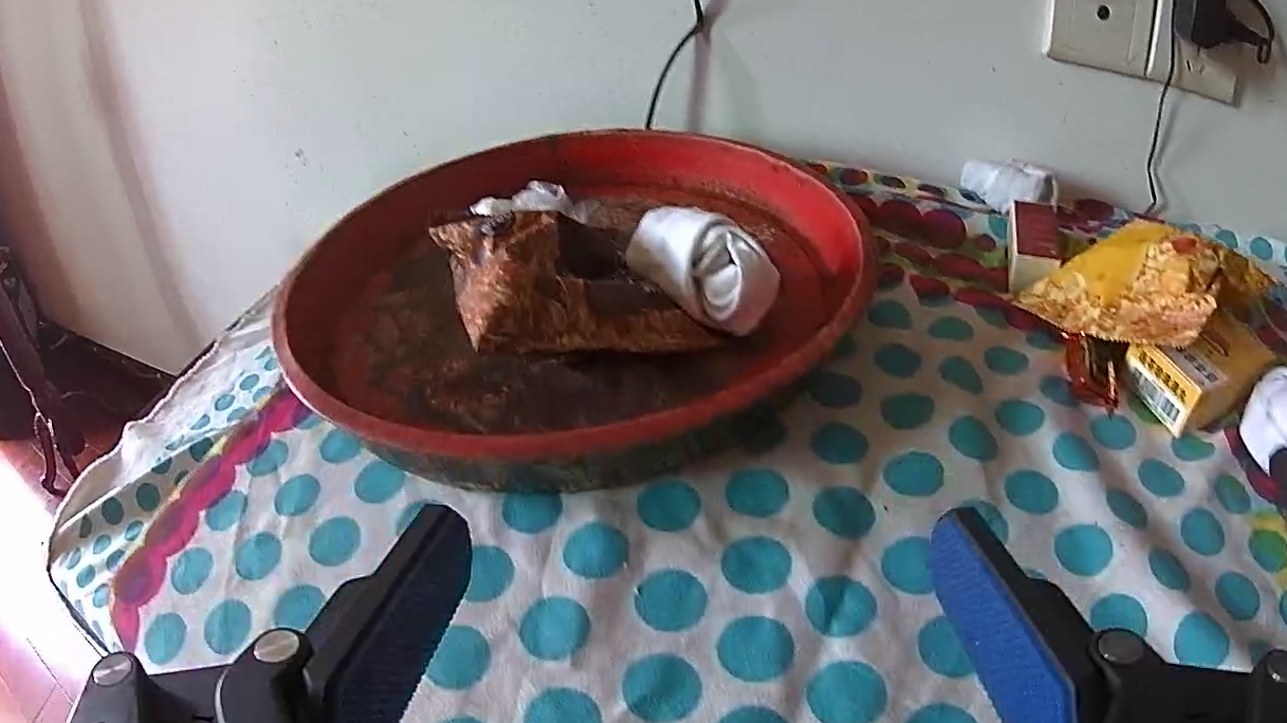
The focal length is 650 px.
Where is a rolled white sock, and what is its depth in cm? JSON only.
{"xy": [703, 269], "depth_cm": 29.6}
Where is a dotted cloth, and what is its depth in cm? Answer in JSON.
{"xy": [764, 654], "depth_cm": 18.8}
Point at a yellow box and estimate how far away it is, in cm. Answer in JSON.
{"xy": [1201, 374], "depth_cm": 24.3}
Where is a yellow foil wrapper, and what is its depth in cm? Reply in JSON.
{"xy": [1144, 274], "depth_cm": 27.7}
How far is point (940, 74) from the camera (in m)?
0.436
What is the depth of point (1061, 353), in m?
0.307
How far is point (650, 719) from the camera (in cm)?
17.0
